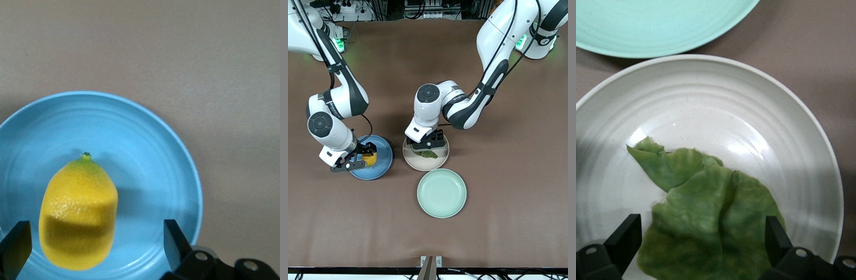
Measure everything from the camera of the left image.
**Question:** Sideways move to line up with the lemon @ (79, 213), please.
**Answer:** 1.2 cm to the left

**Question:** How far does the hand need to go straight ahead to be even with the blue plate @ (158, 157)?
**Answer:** roughly 3.6 cm

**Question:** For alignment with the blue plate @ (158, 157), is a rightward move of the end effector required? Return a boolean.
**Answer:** true

